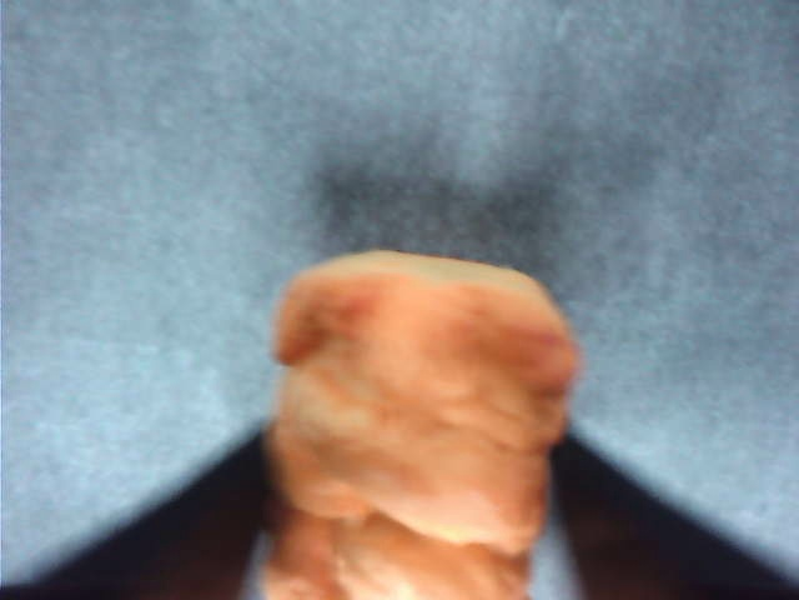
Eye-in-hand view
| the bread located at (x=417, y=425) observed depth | 0.082 m |
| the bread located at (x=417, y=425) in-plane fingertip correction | 0.000 m right and 0.025 m up |
